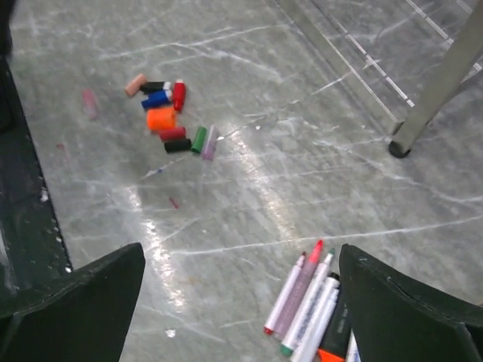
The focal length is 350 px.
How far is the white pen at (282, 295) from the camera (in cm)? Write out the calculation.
Real size ~ 8.7 cm
Opposite edges: (266, 333), (303, 251)
Size in the image = sqrt((303 - 266)**2 + (333 - 251)**2) = 90 px
Depth = focal length * real size / size in the image = 350 * 8.7 / 90 = 33.8 cm
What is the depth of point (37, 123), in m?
0.44
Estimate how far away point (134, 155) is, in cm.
41.1
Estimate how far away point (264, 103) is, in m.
0.42
